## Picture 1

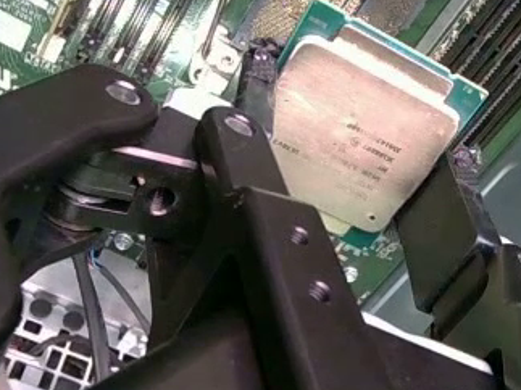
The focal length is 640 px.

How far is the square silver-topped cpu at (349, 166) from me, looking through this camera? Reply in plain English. Close to 149mm.
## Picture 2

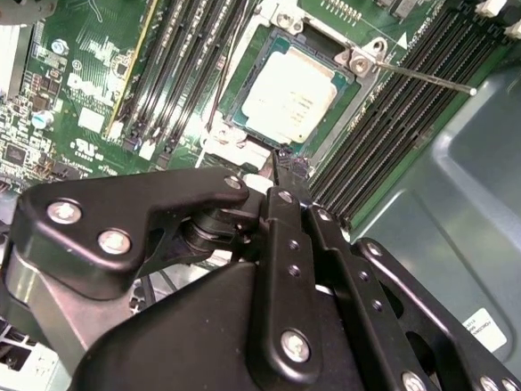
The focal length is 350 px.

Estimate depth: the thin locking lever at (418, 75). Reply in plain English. 150mm from the camera.
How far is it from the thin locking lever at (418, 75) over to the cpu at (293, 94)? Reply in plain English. It comes to 65mm.
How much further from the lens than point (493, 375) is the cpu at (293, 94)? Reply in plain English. My estimate is 103mm.
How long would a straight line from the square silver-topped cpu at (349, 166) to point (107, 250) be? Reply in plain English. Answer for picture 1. Approximately 162mm.
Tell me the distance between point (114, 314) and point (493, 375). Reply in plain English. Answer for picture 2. Approximately 92mm.
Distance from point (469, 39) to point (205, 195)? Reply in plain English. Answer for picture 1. That's roughly 151mm.
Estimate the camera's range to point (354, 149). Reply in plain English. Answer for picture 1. It's 146mm away.
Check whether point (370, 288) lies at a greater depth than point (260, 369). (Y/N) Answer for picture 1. Y
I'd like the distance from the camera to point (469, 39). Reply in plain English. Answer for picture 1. 221mm, roughly.
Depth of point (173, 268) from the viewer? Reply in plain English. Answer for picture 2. 287mm or so.
